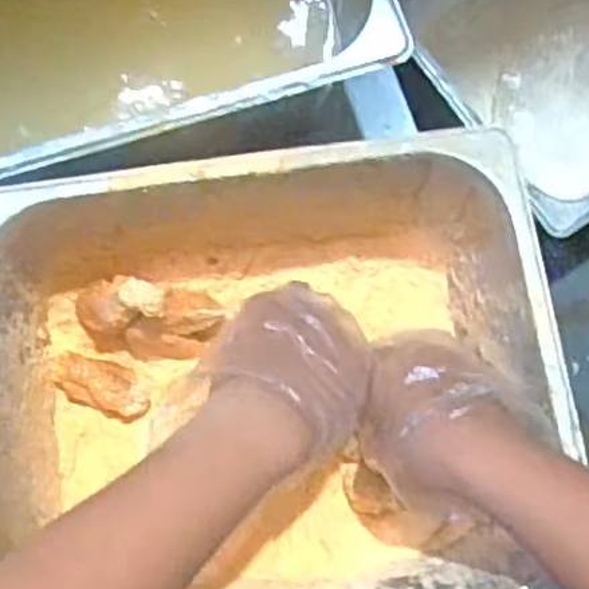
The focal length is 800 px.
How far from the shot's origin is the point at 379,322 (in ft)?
1.898

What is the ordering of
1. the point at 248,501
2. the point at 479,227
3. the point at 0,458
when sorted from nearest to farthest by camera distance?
the point at 248,501, the point at 0,458, the point at 479,227

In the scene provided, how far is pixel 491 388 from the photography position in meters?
0.445

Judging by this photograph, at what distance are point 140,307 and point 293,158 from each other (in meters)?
0.134

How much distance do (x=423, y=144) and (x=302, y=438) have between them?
0.180 metres

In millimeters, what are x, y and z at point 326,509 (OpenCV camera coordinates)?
(22, 145, 538)

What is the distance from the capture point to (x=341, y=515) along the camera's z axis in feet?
1.756

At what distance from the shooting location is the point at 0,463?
0.434 metres

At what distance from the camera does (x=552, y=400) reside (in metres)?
0.441

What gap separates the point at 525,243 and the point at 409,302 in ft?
0.444

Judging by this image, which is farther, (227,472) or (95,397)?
(95,397)

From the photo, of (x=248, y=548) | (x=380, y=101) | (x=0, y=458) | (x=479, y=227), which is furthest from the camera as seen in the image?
(x=380, y=101)

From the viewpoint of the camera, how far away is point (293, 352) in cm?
44.4

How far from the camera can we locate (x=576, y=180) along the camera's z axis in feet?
2.690

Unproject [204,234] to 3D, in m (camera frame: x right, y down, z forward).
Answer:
(-0.063, -0.042, 0.557)

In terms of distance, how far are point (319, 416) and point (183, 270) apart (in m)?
0.183

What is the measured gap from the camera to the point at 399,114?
63.1 centimetres

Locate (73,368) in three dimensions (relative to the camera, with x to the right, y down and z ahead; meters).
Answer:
(-0.152, 0.051, 0.537)

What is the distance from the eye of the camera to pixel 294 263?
0.570 metres

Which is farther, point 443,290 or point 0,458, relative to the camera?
point 443,290

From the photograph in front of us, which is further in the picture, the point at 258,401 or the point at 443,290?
the point at 443,290

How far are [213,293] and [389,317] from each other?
0.128m

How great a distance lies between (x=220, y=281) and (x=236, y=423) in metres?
0.172
